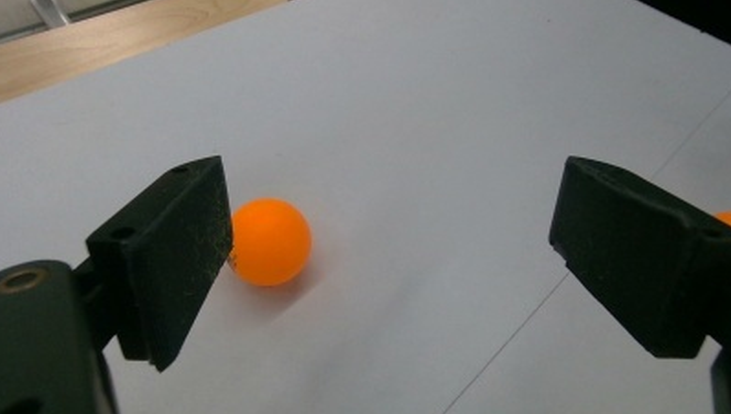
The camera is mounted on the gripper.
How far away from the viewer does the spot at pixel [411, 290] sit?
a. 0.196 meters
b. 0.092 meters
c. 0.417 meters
a. 0.196 meters
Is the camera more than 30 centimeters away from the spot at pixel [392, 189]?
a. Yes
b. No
b. No
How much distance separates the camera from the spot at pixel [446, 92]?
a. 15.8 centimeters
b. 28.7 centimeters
b. 28.7 centimeters
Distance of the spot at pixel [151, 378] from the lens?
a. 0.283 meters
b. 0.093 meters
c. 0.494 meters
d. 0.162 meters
d. 0.162 meters
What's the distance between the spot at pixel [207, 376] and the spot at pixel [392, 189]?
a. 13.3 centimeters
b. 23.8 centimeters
a. 13.3 centimeters
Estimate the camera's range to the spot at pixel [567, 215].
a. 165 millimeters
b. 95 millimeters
b. 95 millimeters
